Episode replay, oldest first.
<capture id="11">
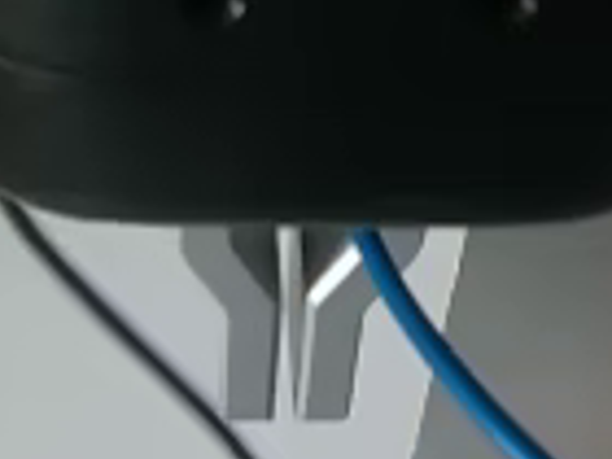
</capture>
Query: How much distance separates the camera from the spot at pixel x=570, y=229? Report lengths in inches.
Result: 10.7 in
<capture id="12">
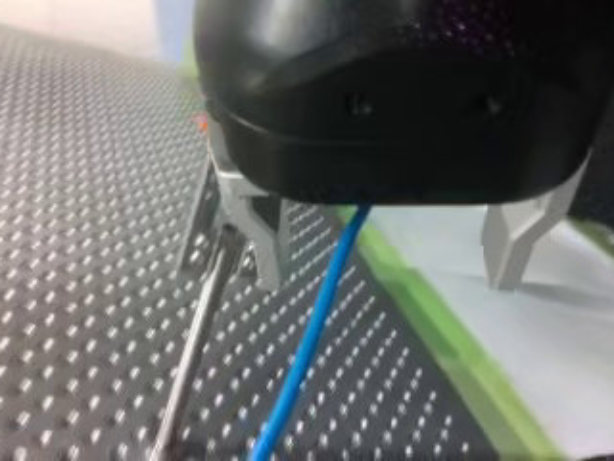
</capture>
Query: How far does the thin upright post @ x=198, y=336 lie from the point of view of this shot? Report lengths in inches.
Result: 9.2 in
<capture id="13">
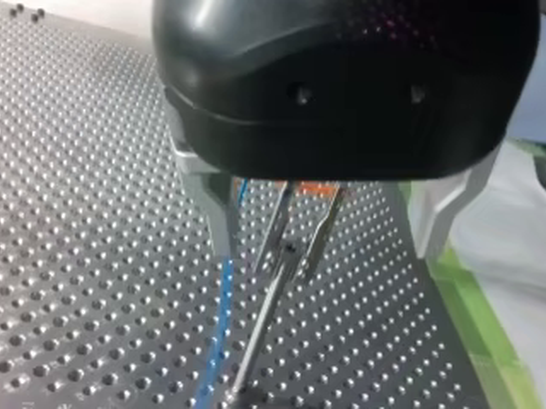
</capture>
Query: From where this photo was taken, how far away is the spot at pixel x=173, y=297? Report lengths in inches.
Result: 15.3 in
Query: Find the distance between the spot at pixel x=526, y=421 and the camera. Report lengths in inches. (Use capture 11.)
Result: 10.0 in
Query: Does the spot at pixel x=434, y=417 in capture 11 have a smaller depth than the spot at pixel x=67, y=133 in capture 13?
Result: yes
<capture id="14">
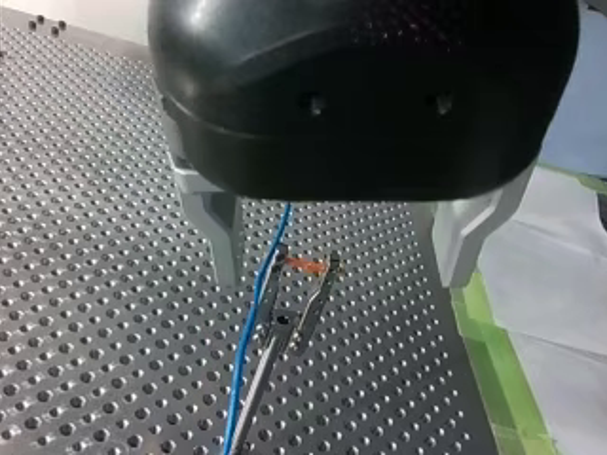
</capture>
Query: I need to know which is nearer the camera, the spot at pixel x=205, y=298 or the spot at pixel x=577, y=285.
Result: the spot at pixel x=205, y=298
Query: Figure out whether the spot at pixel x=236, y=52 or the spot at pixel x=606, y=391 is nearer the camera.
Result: the spot at pixel x=236, y=52
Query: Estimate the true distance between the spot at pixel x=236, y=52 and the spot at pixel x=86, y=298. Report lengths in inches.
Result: 15.3 in
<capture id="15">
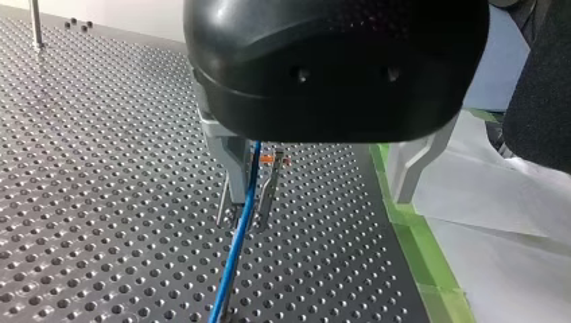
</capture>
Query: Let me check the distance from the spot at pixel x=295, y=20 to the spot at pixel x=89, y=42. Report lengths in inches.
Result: 30.5 in
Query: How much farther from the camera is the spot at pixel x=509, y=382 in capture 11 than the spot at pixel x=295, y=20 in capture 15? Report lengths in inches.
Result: 7.4 in
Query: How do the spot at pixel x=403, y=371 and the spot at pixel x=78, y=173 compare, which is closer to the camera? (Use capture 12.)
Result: the spot at pixel x=403, y=371
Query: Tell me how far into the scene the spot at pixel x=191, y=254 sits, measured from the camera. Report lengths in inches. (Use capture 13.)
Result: 17.1 in
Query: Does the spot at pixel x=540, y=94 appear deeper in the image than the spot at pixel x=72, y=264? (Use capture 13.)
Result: yes
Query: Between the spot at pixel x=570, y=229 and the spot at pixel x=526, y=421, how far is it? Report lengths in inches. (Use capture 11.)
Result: 1.6 in
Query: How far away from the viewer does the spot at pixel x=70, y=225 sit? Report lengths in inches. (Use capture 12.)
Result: 15.8 in
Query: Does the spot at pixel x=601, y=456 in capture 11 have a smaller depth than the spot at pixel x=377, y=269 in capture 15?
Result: yes
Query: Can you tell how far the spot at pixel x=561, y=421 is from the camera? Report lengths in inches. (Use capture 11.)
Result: 10.0 in
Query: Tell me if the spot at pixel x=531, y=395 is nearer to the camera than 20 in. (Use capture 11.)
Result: yes
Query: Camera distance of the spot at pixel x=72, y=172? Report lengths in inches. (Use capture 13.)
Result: 19.2 in
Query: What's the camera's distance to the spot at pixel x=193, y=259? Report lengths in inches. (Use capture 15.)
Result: 14.9 in
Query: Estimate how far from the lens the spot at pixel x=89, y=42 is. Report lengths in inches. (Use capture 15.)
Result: 28.7 in
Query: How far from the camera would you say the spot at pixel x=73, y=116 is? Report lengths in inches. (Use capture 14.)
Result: 24.9 in
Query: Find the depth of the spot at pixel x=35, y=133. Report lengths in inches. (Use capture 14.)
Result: 23.0 in
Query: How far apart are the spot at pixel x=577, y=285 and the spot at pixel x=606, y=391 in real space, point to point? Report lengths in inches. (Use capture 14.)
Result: 7.0 in
